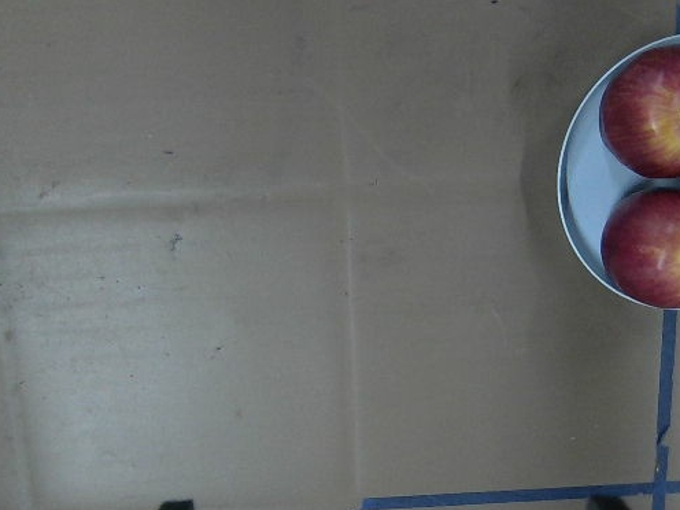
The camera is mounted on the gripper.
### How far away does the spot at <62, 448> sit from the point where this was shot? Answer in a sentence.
The range from the camera to the spot at <62, 448> is 46.2cm.

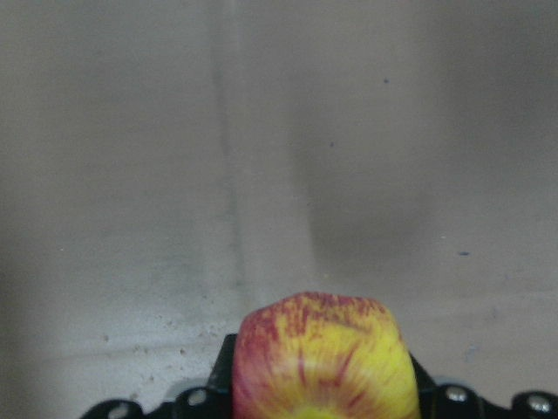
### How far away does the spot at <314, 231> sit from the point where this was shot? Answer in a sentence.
The range from the camera to the spot at <314, 231> is 23.8cm.

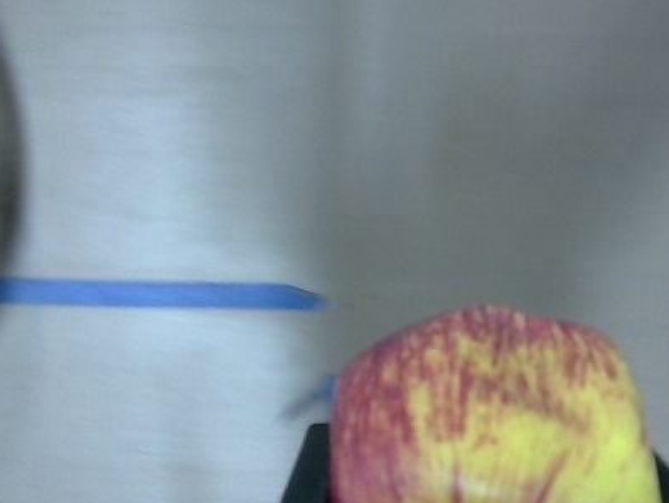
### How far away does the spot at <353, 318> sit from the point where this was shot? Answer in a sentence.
The range from the camera to the spot at <353, 318> is 28.9cm.

